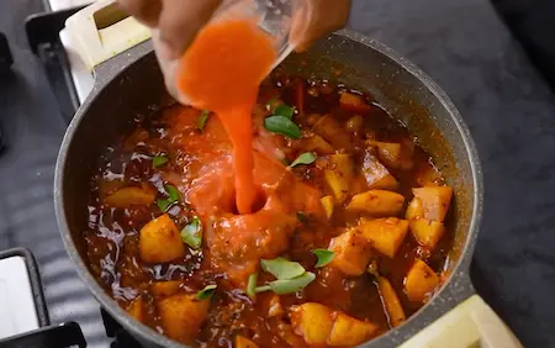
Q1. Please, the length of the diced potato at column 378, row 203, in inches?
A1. 1.2 inches

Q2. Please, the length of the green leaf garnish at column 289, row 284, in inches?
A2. 1.3 inches

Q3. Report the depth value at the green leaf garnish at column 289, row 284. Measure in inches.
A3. 25.8 inches

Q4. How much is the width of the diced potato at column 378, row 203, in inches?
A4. 0.5 inches

